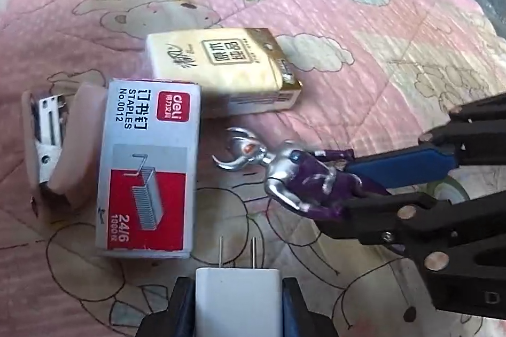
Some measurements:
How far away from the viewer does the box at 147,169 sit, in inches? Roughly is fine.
5 in
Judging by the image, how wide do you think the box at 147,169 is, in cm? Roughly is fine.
4 cm
